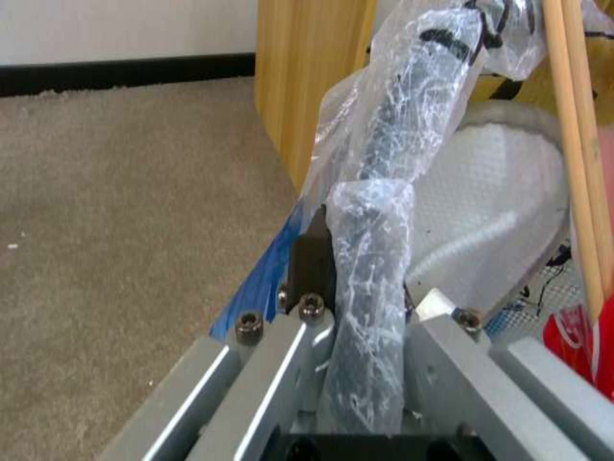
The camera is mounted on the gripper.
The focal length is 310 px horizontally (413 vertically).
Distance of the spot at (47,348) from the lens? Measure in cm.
40.9
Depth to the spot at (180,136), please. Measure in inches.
27.6
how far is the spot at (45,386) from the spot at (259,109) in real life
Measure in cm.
57.7
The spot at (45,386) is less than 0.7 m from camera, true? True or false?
true
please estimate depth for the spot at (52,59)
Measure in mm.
684
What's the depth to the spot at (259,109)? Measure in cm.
76.9
